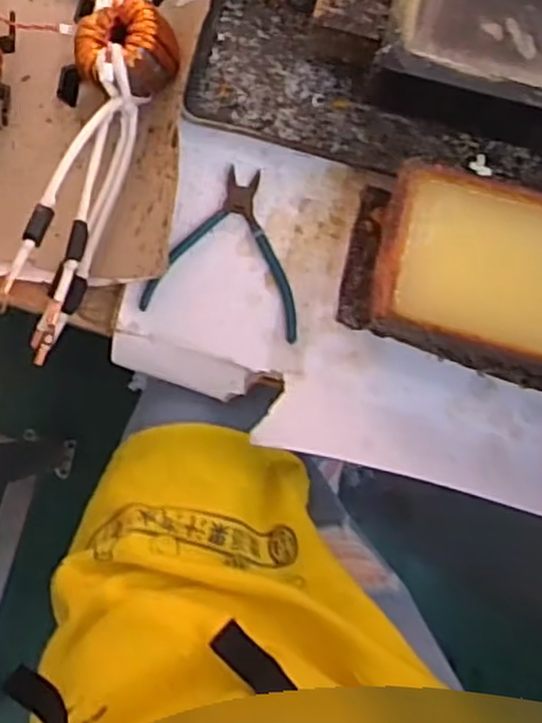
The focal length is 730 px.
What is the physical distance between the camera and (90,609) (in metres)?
0.588

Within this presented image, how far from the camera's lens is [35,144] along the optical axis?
2.048 ft

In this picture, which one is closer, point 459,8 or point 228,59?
point 459,8

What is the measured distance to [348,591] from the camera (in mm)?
609

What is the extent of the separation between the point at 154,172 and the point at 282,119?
125 mm

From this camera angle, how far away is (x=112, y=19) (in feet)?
1.867

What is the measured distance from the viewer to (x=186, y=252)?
60.4 cm

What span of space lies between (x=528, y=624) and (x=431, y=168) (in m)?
1.128

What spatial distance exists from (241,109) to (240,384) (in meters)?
0.239

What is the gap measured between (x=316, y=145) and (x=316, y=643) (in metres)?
0.383

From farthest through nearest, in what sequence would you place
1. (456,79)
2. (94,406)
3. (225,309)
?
(94,406)
(225,309)
(456,79)

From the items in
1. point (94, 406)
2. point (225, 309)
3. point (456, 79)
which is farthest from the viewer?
point (94, 406)

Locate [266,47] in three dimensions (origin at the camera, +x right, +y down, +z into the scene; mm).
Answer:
(-2, -282, 629)

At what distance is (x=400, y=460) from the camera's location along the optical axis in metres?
0.602

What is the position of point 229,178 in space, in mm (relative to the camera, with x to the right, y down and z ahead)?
(-35, -157, 614)

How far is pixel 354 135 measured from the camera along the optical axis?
632 millimetres

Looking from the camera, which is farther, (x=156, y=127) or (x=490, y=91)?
(x=156, y=127)

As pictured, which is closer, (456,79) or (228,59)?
(456,79)

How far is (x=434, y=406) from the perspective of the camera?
62.1 centimetres

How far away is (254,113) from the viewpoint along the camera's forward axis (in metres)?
0.623

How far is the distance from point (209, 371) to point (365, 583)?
205 millimetres

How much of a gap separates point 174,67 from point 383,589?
1.515ft

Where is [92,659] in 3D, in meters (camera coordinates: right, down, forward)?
(-0.134, 0.215, 0.573)
